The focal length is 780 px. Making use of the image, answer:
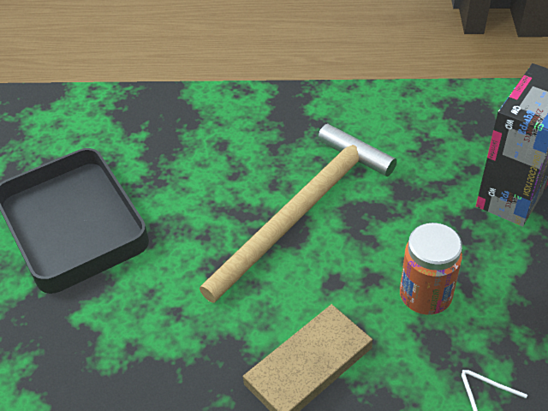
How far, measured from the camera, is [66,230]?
992mm

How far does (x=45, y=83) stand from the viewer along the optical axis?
46.84 inches

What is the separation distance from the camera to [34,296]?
36.63 inches

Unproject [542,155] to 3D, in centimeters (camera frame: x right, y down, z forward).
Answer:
(30.1, -5.6, 87.9)

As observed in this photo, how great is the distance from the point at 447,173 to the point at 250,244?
0.949ft

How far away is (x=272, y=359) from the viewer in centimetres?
84.0

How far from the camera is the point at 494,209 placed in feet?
3.211

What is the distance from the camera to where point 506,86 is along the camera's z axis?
1.145 meters

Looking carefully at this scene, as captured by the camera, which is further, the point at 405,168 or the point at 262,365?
the point at 405,168

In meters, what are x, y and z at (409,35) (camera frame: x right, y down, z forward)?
(0.436, -0.546, 2.523)

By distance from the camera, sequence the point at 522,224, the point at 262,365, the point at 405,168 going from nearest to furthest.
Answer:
1. the point at 262,365
2. the point at 522,224
3. the point at 405,168

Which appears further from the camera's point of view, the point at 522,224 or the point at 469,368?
the point at 522,224

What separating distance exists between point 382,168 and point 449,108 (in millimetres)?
173

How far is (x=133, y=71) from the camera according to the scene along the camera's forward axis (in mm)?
2457

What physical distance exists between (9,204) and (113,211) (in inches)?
5.49

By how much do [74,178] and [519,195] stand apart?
1.880 ft

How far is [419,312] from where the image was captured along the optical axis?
88.7cm

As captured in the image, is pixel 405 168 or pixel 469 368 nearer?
pixel 469 368

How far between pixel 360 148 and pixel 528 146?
231 mm

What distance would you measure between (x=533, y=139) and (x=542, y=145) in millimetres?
12

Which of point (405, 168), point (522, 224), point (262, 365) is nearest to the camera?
point (262, 365)

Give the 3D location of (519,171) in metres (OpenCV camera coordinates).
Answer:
(0.286, -0.039, 0.914)

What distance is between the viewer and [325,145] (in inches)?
42.49
